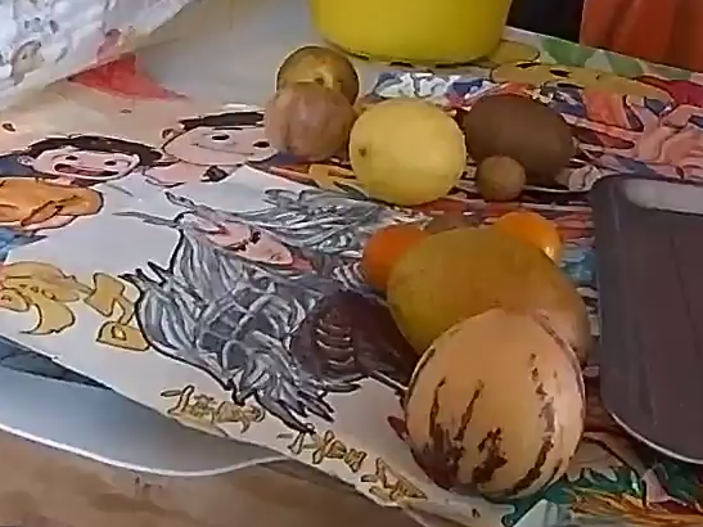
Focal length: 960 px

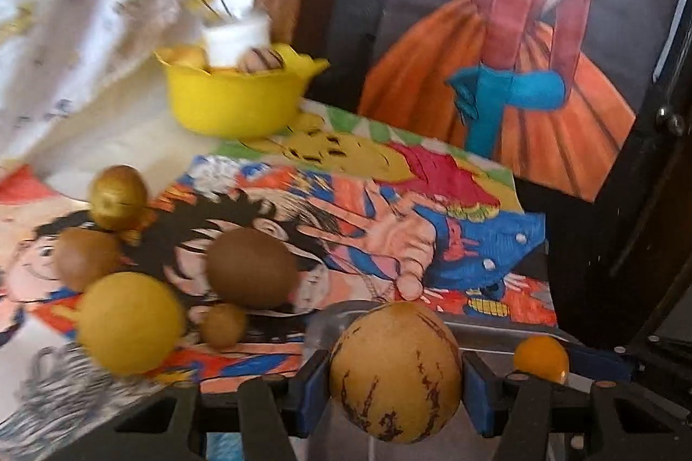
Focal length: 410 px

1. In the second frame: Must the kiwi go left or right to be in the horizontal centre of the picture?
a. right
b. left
a
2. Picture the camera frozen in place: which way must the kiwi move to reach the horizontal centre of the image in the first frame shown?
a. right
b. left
b
